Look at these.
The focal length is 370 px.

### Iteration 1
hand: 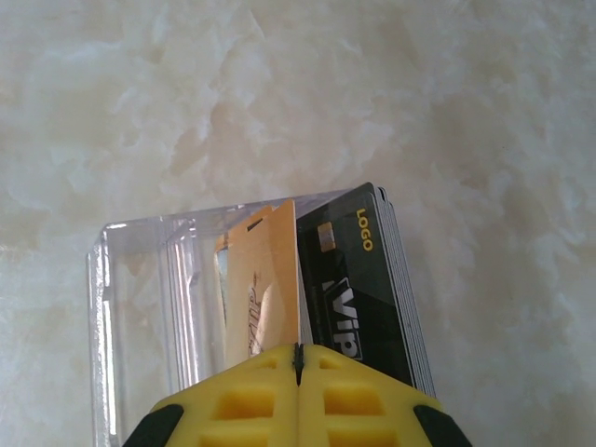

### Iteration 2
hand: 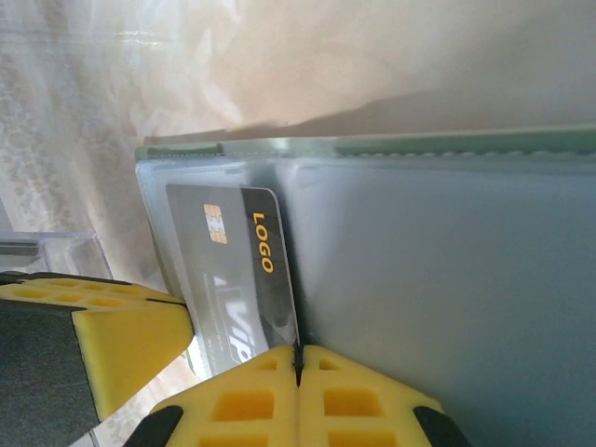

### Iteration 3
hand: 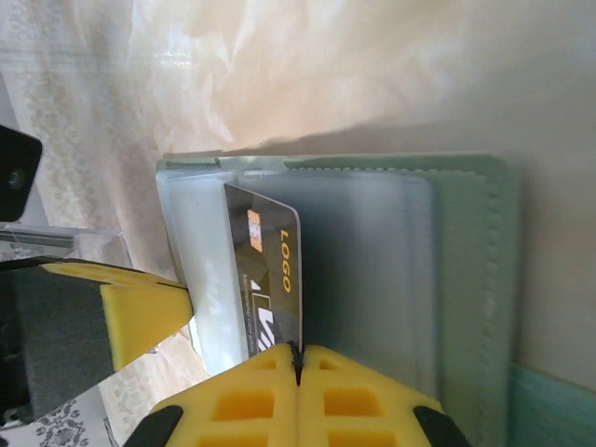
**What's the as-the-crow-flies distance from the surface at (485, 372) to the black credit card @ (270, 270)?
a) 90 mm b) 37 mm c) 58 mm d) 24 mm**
c

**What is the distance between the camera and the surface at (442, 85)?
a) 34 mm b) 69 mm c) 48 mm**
b

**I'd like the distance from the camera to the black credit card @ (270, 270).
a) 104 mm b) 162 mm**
a

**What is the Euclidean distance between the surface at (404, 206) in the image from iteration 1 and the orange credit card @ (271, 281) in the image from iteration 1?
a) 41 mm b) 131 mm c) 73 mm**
b

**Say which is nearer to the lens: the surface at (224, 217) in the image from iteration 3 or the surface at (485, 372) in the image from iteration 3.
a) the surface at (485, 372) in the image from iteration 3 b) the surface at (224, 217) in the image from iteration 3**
a

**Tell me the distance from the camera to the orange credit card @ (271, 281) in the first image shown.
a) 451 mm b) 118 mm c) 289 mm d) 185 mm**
b

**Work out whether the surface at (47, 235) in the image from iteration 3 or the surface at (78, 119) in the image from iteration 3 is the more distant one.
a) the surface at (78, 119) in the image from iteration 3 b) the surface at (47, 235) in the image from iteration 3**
a

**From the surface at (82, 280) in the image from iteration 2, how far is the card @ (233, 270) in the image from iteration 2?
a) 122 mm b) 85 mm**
b

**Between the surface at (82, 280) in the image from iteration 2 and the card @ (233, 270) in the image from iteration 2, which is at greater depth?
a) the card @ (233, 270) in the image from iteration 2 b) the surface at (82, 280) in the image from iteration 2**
b

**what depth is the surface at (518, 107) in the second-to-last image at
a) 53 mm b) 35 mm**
a

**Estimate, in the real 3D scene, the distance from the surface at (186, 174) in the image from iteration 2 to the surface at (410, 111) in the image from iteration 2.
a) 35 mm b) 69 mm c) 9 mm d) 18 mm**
b

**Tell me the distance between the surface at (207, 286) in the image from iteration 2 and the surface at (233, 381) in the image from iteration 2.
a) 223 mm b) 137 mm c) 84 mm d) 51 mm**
d

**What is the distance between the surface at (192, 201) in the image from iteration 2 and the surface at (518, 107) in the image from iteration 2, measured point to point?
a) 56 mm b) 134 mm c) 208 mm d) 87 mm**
d

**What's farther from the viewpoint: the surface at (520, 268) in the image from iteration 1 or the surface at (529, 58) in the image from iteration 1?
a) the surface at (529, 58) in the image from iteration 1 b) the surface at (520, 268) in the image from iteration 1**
a

